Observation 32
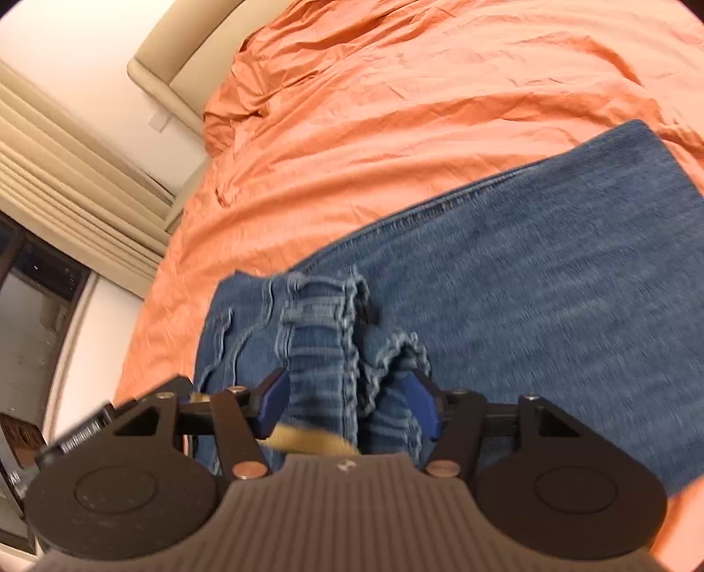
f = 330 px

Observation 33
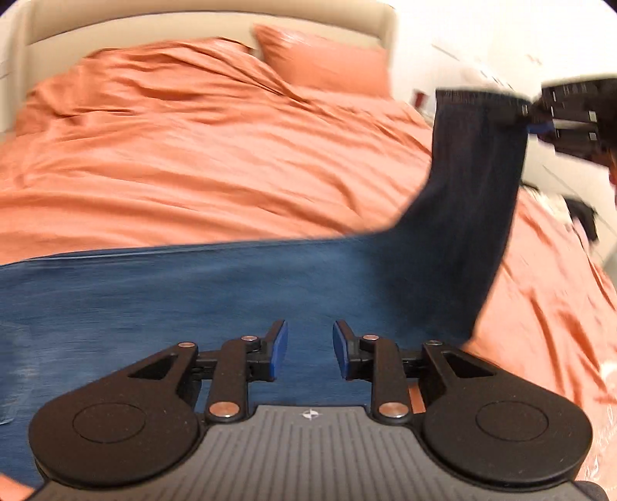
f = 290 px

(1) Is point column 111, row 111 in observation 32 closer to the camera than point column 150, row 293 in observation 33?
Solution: no
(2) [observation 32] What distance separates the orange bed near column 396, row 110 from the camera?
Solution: 36cm
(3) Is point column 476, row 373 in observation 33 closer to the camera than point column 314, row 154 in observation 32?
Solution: yes
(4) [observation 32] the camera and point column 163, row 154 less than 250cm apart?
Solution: yes
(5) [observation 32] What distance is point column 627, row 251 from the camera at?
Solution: 14cm
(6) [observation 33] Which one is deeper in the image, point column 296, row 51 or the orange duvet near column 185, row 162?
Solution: point column 296, row 51
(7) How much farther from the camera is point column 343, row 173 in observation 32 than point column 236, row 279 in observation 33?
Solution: 8cm
